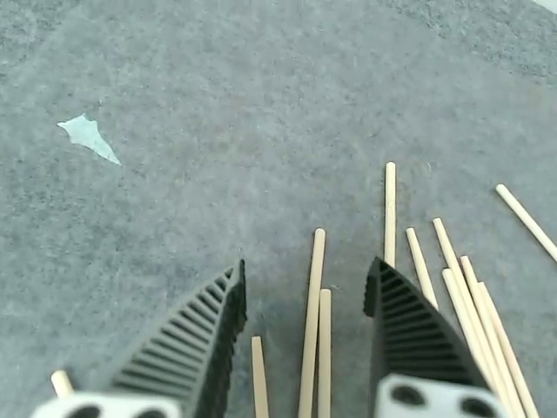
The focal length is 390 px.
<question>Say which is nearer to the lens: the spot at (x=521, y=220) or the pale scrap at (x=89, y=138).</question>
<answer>The pale scrap at (x=89, y=138).</answer>
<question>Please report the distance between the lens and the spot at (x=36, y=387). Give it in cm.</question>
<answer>14.0 centimetres.</answer>
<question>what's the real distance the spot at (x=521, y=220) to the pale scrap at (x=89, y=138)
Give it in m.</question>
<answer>0.222 metres.</answer>
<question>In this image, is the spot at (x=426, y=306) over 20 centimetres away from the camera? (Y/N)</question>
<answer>N.</answer>
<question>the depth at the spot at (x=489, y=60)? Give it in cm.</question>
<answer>23.9 centimetres.</answer>
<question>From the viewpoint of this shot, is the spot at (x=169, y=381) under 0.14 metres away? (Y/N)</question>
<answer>Y.</answer>
